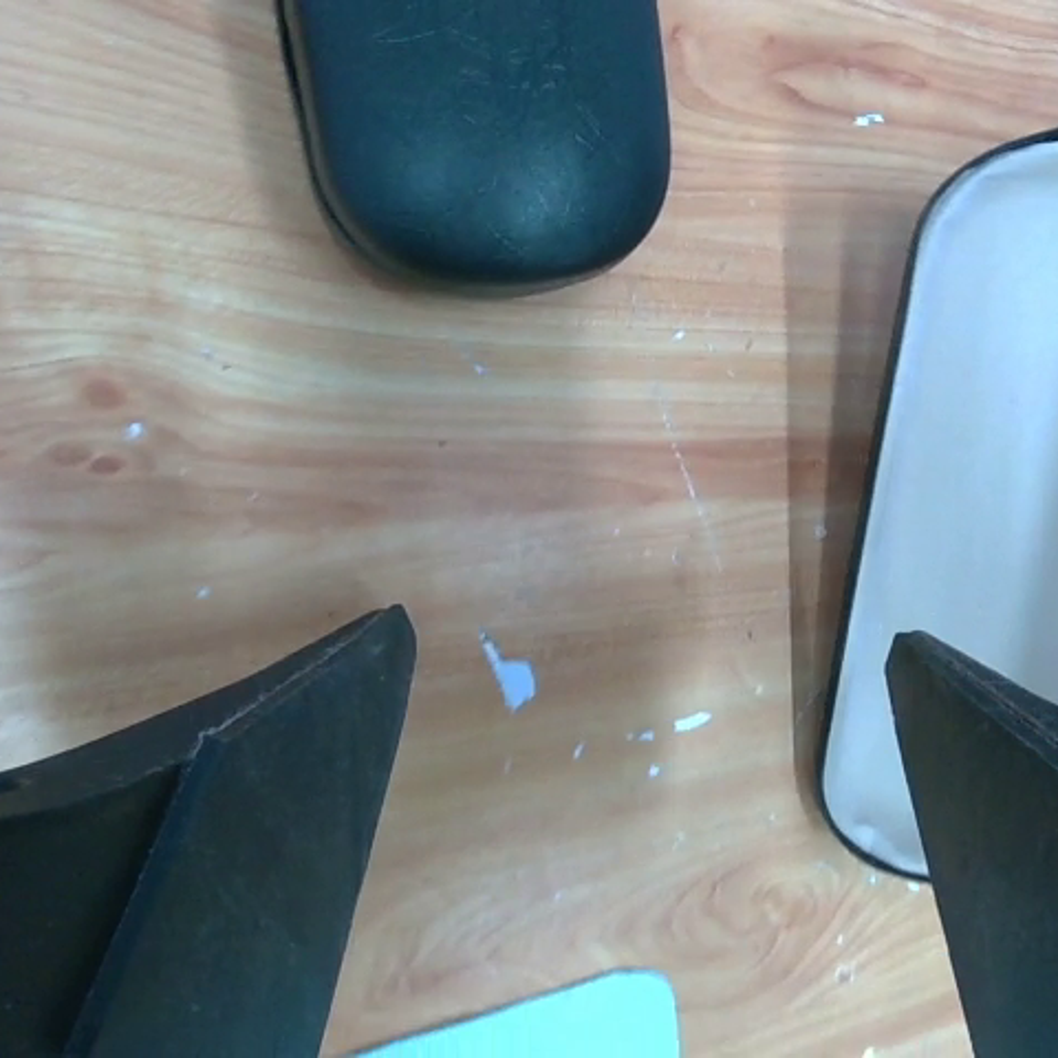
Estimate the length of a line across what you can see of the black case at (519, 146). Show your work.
Physical size ≈ 6.0 cm
Endpoints: (307, 146), (668, 146)
Apparent size = 668 - 307 = 361 px
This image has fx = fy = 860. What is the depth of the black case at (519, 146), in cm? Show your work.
Distance from the camera = focal length · physical size / apparent size = 860 · 6.0 / 361 = 14.3 cm
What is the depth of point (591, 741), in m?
0.175
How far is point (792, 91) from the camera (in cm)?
20.2
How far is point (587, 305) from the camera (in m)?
0.177
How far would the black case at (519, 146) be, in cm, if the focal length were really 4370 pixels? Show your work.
Distance from the camera = focal length · physical size / apparent size = 4370 · 6.0 / 361 = 72.6 cm
